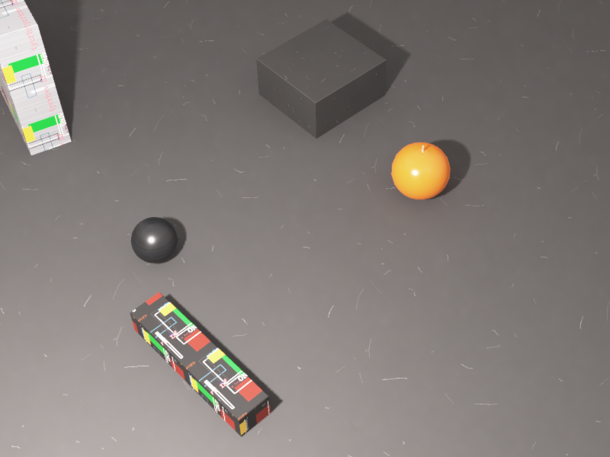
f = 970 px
depth of point (x=431, y=425)
1048 millimeters
Judging by depth only, is the box at pixel (x=201, y=364) nearer to the viewer than point (x=369, y=80)?
Yes
The box at pixel (x=201, y=364) and point (x=23, y=329): distance?
235 millimeters
Work out how far the ball at pixel (x=154, y=240) is from the camera's viewpoint.
1162 millimeters
How much more distant from the viewpoint is point (x=535, y=133) than point (x=165, y=336)?
248 millimeters
distance point (x=120, y=193) and the ball at pixel (x=154, y=240)
149 millimeters
